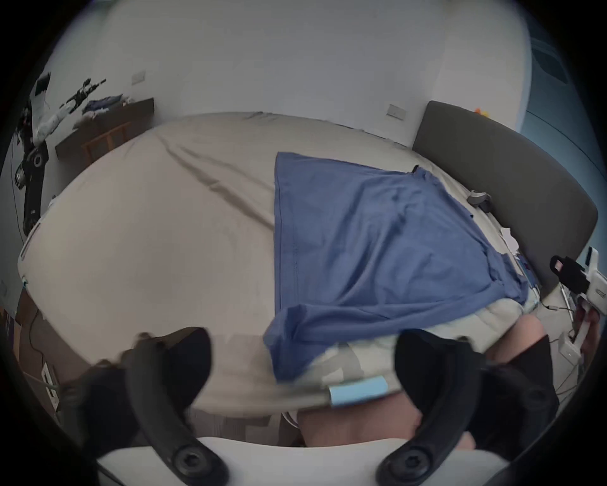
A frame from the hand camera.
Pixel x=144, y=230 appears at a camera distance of 207 millimeters.
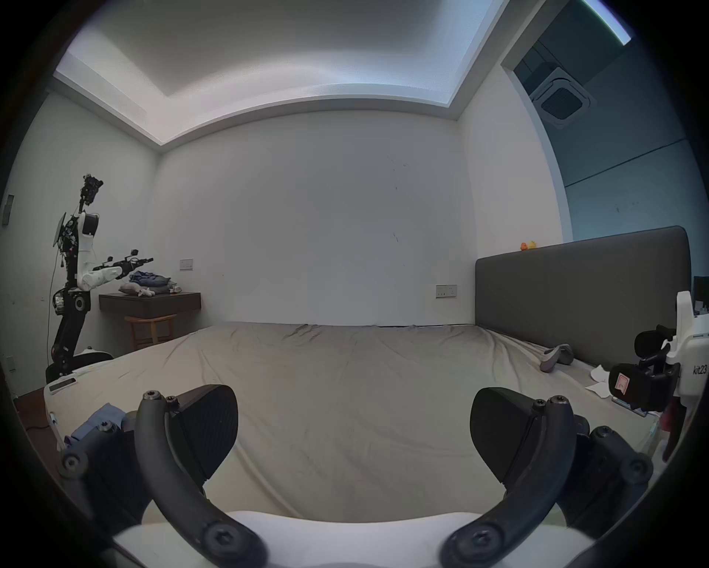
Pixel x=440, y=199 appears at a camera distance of 1476 millimeters.
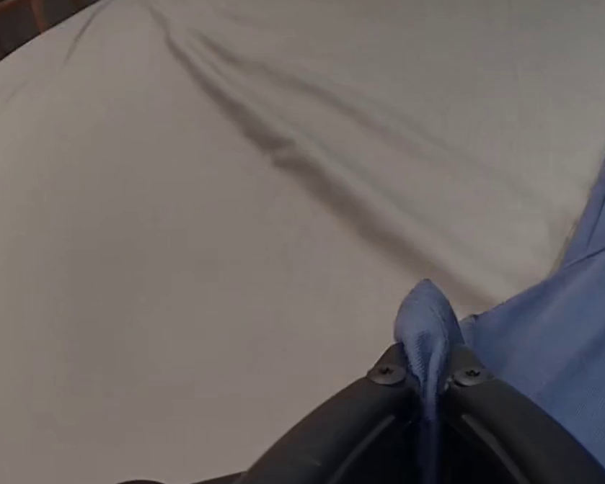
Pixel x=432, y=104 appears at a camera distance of 327 millimeters.
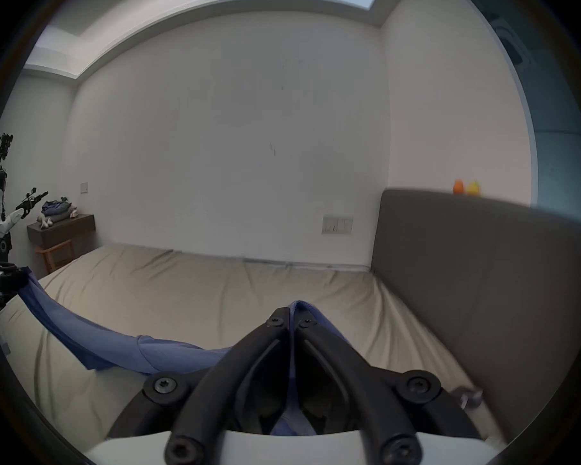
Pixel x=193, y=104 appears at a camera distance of 814 millimeters.
